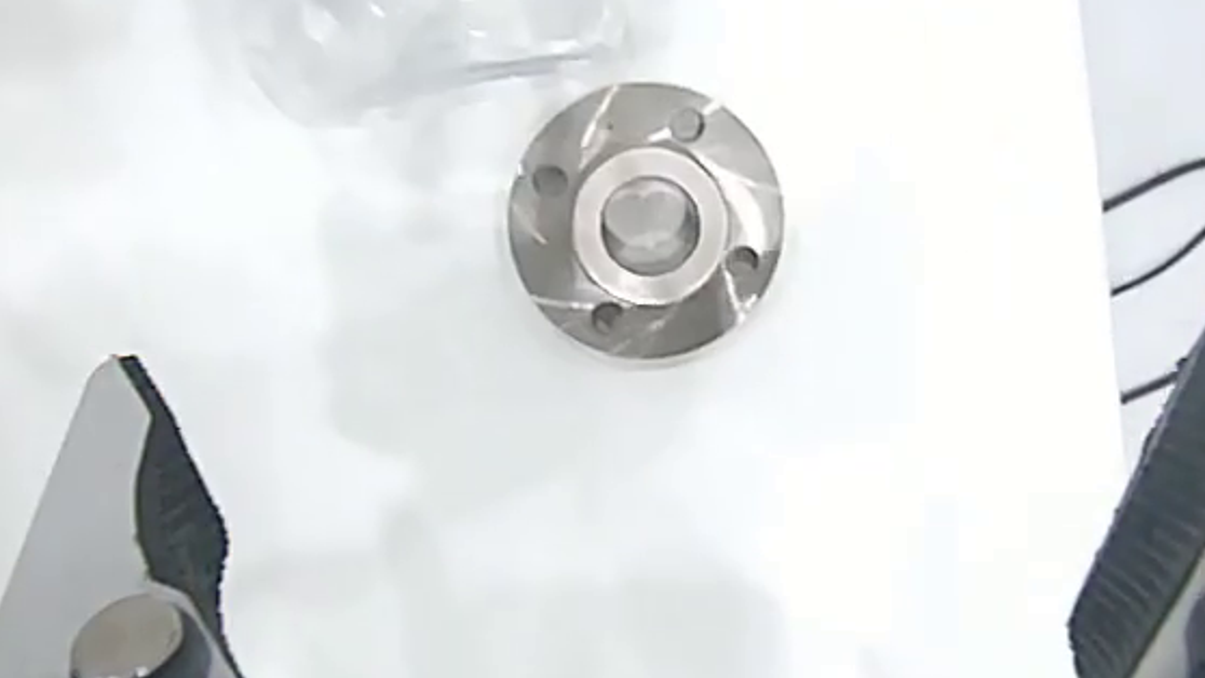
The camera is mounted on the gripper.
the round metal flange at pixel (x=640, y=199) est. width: 56 millimeters.
